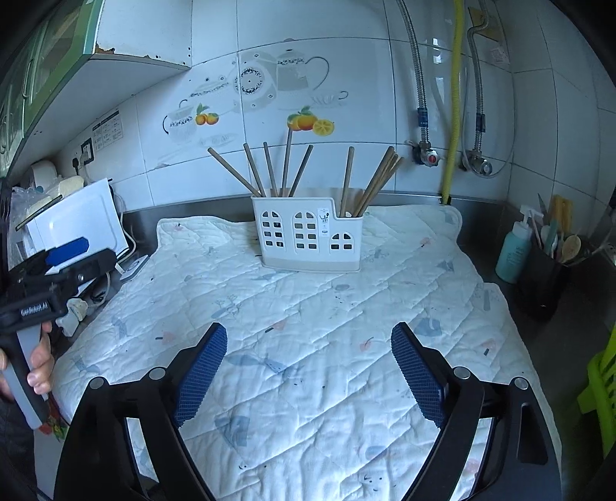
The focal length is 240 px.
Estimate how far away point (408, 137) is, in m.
0.427
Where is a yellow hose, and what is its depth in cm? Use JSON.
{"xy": [447, 174], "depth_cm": 43.7}
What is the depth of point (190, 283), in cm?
43.5
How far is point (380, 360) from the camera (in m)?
0.265
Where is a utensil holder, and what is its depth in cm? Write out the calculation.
Position in the image: (302, 235)
Edge pixels: (257, 230), (362, 230)
Size in pixels = 362 − 257 = 105 px
True size ≈ 18.9 cm
Depth = focal length × true size / size in pixels = 240 × 18.9 / 105 = 43.2 cm
